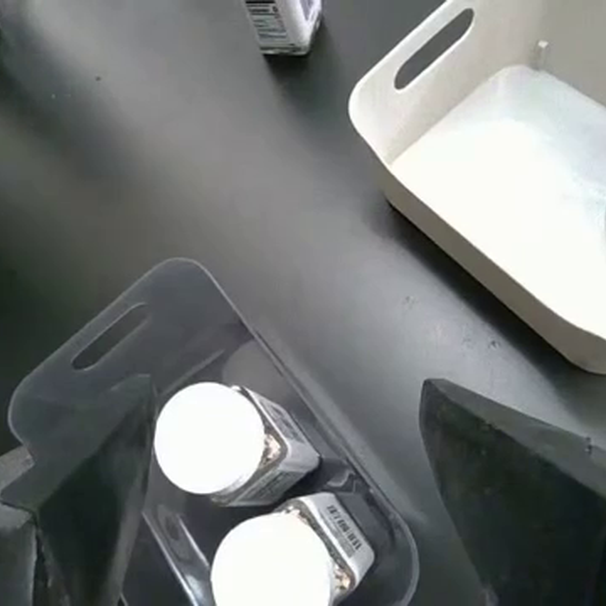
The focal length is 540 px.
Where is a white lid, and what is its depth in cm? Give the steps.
Pixel: (271, 571)
Opposite edges: (214, 559), (330, 559)
Size in the image = 330 - 214 = 116 px
Physical size: about 4.4 cm
Depth = focal length * physical size / size in the image = 540 * 4.4 / 116 = 20.5 cm
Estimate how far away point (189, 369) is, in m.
0.36
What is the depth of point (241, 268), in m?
0.37
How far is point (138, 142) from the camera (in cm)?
43.7
